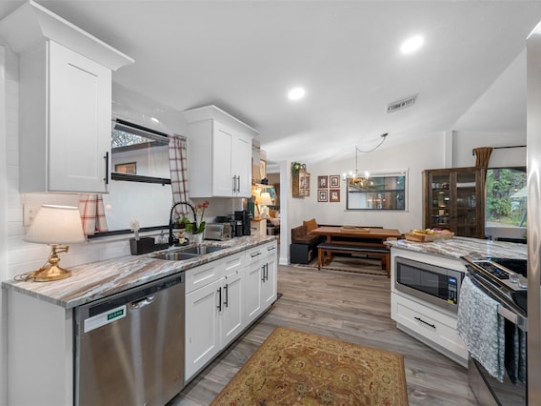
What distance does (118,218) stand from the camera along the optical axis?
6.80 ft

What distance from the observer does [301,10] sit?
1.54 m

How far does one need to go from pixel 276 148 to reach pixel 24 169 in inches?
138

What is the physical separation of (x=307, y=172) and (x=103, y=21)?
5778 mm

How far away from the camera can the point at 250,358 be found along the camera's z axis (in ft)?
6.97

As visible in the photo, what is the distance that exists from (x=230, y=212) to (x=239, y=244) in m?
0.98

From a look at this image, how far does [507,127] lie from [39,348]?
707 centimetres

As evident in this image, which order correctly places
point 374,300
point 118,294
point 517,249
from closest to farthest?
1. point 118,294
2. point 517,249
3. point 374,300

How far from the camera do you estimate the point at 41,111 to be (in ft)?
4.39

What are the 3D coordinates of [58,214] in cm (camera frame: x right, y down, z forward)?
(-118, 7, 134)

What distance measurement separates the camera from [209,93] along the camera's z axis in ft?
7.67

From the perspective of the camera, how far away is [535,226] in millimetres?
777

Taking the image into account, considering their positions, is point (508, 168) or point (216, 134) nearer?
point (216, 134)

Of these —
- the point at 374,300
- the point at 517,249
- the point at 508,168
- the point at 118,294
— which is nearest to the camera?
the point at 118,294

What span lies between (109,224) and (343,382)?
7.31 ft

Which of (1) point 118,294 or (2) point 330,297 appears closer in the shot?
(1) point 118,294

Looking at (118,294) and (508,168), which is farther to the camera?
(508,168)

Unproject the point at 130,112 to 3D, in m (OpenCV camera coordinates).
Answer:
(-1.22, -0.78, 2.11)

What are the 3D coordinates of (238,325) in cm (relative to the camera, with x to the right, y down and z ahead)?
(-31, 118, 235)

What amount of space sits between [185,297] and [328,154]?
16.2 feet

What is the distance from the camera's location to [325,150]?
17.4 ft

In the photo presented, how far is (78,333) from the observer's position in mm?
1136

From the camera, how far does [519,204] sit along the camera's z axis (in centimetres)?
484
